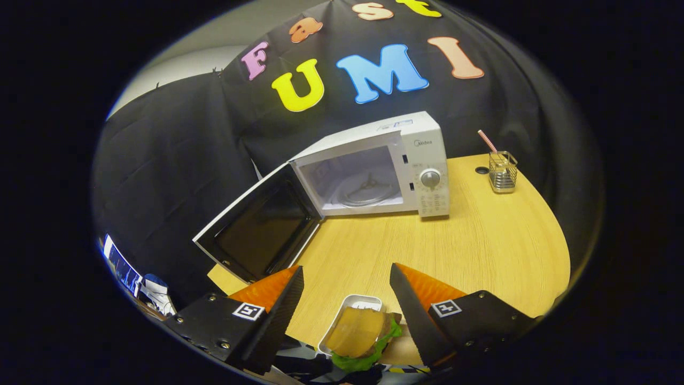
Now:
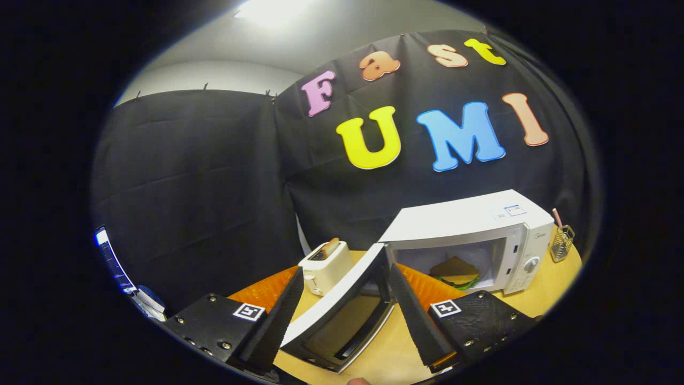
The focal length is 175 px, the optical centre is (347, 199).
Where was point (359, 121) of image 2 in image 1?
[288, 75]
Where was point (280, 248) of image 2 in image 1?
hidden
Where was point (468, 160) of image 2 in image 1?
[388, 91]
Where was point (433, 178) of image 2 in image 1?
[358, 110]
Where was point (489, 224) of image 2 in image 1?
[368, 135]
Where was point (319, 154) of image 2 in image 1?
[261, 108]
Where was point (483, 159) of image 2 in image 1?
[404, 90]
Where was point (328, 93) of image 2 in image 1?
[263, 59]
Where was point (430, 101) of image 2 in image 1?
[350, 49]
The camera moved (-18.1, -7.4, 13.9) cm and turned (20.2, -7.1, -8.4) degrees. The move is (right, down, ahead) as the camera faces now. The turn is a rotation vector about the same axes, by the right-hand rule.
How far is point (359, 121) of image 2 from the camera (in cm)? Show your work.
In image 1: (288, 75)
Lens distortion: too large to triangulate
Depth by eye ~ 79.7 cm
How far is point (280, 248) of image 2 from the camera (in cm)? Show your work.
In image 1: hidden, so can't triangulate
Depth by eye ~ 92.7 cm
